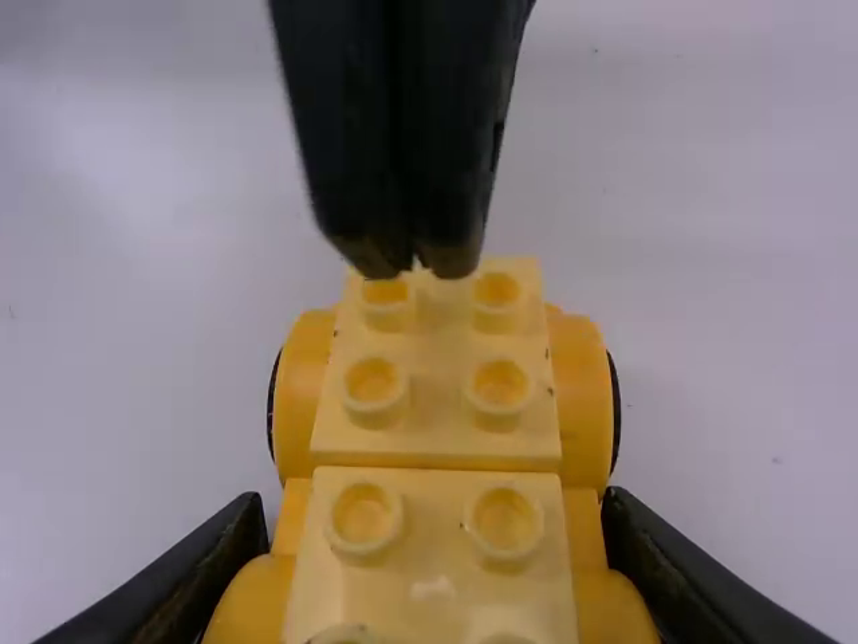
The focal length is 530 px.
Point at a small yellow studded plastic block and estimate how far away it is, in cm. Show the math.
Location: (416, 556)
Edge pixels: (298, 555), (567, 555)
Size in the image = 567 - 298 = 269 px
Physical size: about 3.0 cm
Distance = focal length * physical size / size in the image = 530 * 3.0 / 269 = 5.9 cm
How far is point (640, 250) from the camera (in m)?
0.15
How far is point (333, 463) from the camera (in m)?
0.07
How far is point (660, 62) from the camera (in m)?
0.21
